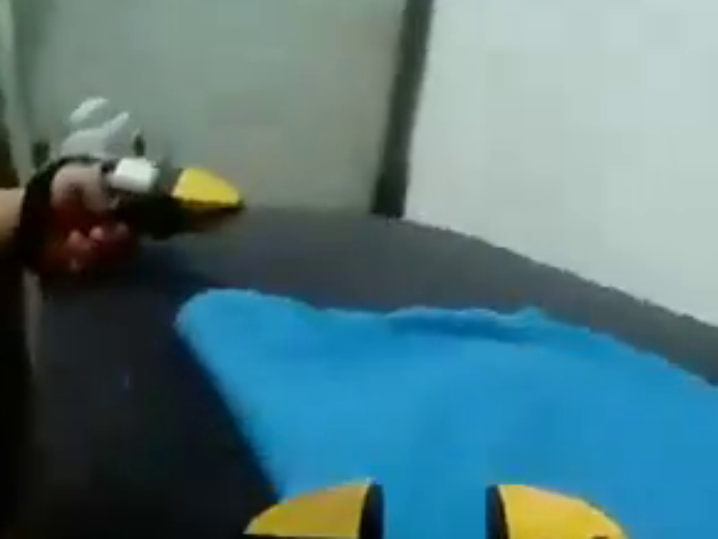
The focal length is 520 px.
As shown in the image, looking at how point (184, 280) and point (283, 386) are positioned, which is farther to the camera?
point (184, 280)

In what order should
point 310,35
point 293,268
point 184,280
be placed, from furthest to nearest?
1. point 310,35
2. point 293,268
3. point 184,280

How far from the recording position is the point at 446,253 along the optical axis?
2.280 ft

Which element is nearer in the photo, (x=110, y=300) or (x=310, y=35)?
(x=110, y=300)

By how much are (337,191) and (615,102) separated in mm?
617

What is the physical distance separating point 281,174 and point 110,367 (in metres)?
0.831

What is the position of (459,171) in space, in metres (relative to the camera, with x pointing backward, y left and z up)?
(-0.997, -0.194, 0.192)

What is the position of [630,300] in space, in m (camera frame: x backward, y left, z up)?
(-0.585, -0.334, -0.042)

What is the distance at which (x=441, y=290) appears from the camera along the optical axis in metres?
0.498

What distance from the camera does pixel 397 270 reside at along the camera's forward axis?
1.814 ft

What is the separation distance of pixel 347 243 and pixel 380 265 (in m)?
0.103

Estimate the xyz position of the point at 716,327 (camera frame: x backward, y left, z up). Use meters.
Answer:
(-0.510, -0.418, -0.075)

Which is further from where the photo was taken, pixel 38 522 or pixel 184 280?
pixel 184 280

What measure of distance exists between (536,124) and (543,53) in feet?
0.424

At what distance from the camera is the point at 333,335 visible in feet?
0.950

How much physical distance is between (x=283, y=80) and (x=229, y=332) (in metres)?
0.818

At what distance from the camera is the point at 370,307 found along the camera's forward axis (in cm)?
41.3

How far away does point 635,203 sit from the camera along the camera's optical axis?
0.665m

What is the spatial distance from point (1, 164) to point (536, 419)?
3.110 feet

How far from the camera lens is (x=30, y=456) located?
0.551ft

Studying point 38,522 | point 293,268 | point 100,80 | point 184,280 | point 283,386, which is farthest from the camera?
point 100,80

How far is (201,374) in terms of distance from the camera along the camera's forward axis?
0.261m

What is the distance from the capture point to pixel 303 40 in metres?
0.962
